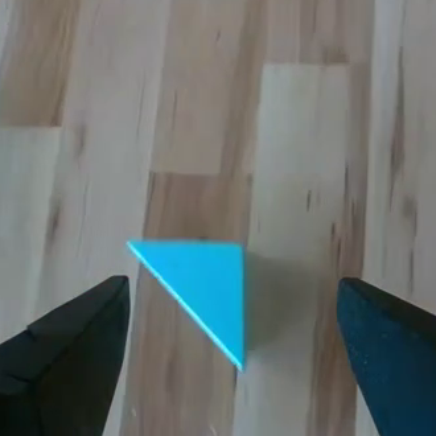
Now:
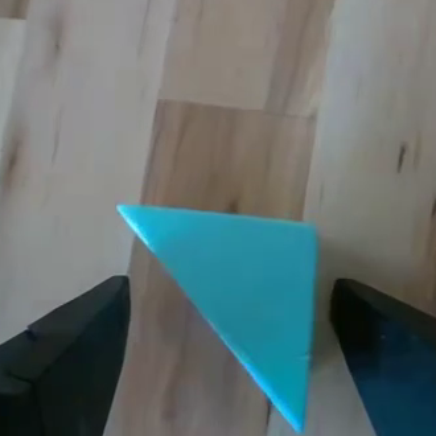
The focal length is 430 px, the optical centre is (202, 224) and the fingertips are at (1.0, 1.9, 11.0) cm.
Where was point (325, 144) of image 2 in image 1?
[259, 194]
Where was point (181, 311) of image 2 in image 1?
[172, 308]
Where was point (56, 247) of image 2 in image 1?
[87, 276]
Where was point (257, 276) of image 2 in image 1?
[211, 277]
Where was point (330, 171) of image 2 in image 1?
[264, 212]
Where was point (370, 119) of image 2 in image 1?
[287, 176]
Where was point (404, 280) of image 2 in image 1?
[318, 280]
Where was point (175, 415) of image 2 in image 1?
[173, 386]
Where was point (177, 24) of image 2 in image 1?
[159, 123]
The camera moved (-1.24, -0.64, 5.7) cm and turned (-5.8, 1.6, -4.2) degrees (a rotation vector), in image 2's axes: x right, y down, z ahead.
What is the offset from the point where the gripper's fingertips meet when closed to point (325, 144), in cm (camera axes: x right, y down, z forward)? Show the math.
Match in image 1: (259, 194)
Lens distortion: small
With the camera's turn undone = (259, 194) rotated by (5.8, -1.6, 4.2) degrees = (251, 154)
Shift in x = 251 − 325 = -74 px
Pixels from centre = 251 − 202 = 49 px
Depth = (focal length × move right − pixels from centre × move ahead) ÷ shift = (430 × (-1.24) − 49 × 5.7) ÷ (-74) = (-533.2 − 279.3) ÷ (-74) = -812.5 ÷ (-74) = 11.0 cm
Right of the camera = (x − centre x) × depth ÷ focal length = (325 − 202) × 11.0 ÷ 430 = 3.1 cm
Down from the camera = (y − centre y) × depth ÷ focal length = (144 − 224) × 11.0 ÷ 430 = -2.0 cm
From the fingertips = (right, down, depth) − fingertips = (3.1, -2.0, 11.0) − (1.0, 1.9, 11.0) = (2.1, -3.9, 0.0) cm
Would the fingertips close on that exact spot? no
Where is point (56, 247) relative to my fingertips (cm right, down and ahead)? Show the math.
Match in image 1: (87, 276)
Lens distortion: small
With the camera's turn undone = (87, 276) rotated by (5.8, -1.6, 4.2) degrees = (73, 223)
Shift in y = 223 − 247 = -24 px
Pixels from centre = 223 − 224 = -1 px
Depth = (focal length × move down − pixels from centre × move ahead) ÷ shift = (430 × (-0.64) − (-1) × 5.7) ÷ (-24) = (-275.2 − (-5.7)) ÷ (-24) = -269.5 ÷ (-24) = 11.2 cm
Right of the camera = (x − centre x) × depth ÷ focal length = (56 − 202) × 11.2 ÷ 430 = -3.8 cm
Down from the camera = (y − centre y) × depth ÷ focal length = (247 − 224) × 11.2 ÷ 430 = 0.6 cm
From the fingertips = (right, down, depth) − fingertips = (-3.8, 0.6, 11.2) − (1.0, 1.9, 11.0) = (-4.8, -1.3, 0.2) cm
Would the fingertips close on that exact spot? maybe
